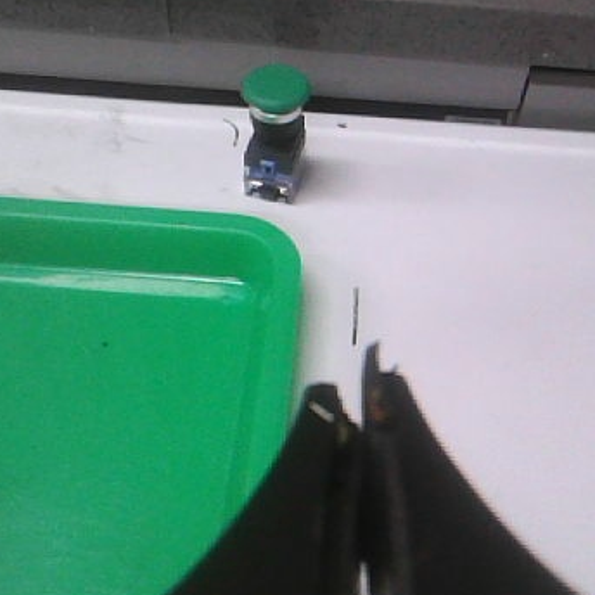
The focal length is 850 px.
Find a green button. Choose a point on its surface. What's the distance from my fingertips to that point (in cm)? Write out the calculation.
Where the fingertips would meet: pixel (364, 447), depth ~ 11.7 cm
Green button: pixel (275, 87), depth ~ 46.3 cm
Forward = object depth - fingertip depth = 46.3 - 11.7 = 34.6 cm
Right of the fingertips ~ -3.9 cm
Down from the fingertips ~ -10.0 cm
Straight-line distance = sqrt(forward**2 + right**2 + down**2) = sqrt(34.6**2 + (-3.9)**2 + (-10.0)**2) = 36.2 cm
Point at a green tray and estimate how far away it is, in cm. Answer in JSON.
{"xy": [45, 388], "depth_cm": 40.6}
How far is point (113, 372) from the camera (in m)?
0.414
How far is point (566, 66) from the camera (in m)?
0.526
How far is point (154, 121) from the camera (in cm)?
55.1
